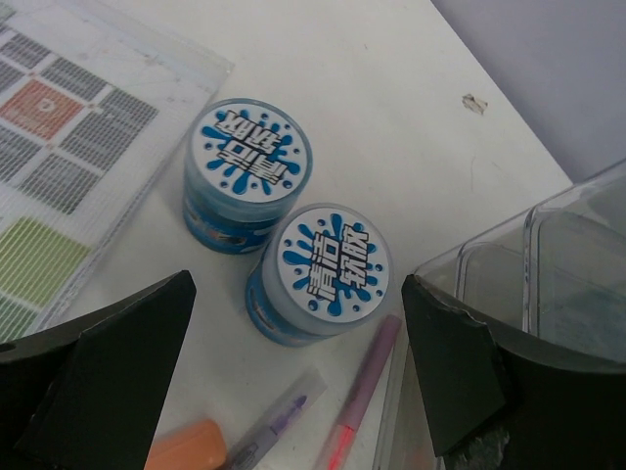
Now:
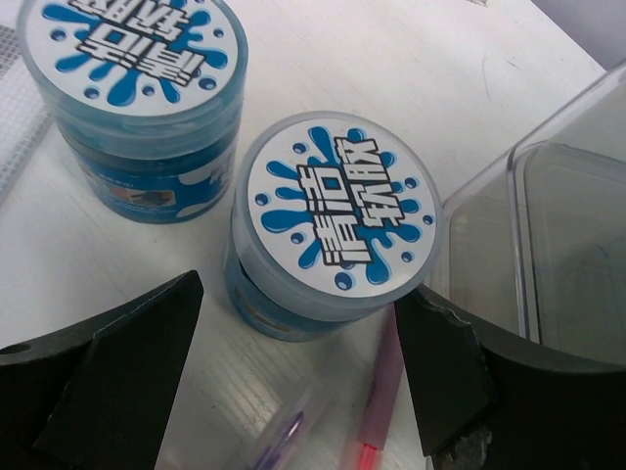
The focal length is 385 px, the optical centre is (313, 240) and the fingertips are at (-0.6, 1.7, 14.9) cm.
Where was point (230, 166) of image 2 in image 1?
[279, 223]
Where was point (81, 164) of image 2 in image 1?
[193, 213]
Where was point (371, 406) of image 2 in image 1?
[353, 401]
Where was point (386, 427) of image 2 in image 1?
[361, 417]
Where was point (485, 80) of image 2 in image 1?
[472, 177]
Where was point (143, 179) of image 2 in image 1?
[233, 230]
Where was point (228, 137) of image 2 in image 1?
[288, 211]
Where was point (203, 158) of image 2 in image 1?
[272, 222]
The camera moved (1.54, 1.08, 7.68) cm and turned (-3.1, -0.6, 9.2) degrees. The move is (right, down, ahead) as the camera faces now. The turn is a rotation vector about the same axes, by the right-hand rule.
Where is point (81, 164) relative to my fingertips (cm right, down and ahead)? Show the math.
Match in image 1: (193, 213)
Lens distortion: small
With the camera's turn undone = (193, 213) rotated by (3.1, 0.6, -9.2) degrees = (192, 211)
Parallax in x = 192 - 81 = 111 px
Pixels from centre = 192 - 313 = -121 px
Depth = (focal length * move right - pixels from centre * move ahead) / parallax = (385 * 1.54 - (-121) * 7.68) / 111 = (592.9 - (-929.28)) / 111 = 1522.18 / 111 = 13.7 cm
Right of the camera = (x - centre x) * depth / focal length = (81 - 313) * 13.7 / 385 = -8.3 cm
Down from the camera = (y - centre y) * depth / focal length = (164 - 240) * 13.7 / 385 = -2.7 cm
Offset = (right, down, depth) - fingertips = (-8.3, -2.7, 13.7) - (-0.6, 1.7, 14.9) = (-7.7, -4.4, -1.2) cm
Between the fingers? no
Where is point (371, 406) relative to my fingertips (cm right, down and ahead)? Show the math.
Match in image 1: (353, 401)
Lens distortion: small
With the camera's turn undone = (353, 401) rotated by (3.1, 0.6, -9.2) degrees = (379, 369)
Parallax in y = 369 - 406 = -37 px
Pixels from centre = 369 - 240 = 129 px
Depth = (focal length * move down - pixels from centre * move ahead) / parallax = (385 * 1.08 - 129 * 7.68) / (-37) = (415.8 - 990.72) / (-37) = -574.92 / (-37) = 15.5 cm
Right of the camera = (x - centre x) * depth / focal length = (371 - 313) * 15.5 / 385 = 2.3 cm
Down from the camera = (y - centre y) * depth / focal length = (406 - 240) * 15.5 / 385 = 6.7 cm
Offset = (right, down, depth) - fingertips = (2.3, 6.7, 15.5) - (-0.6, 1.7, 14.9) = (2.9, 5.0, 0.6) cm
Between the fingers? no
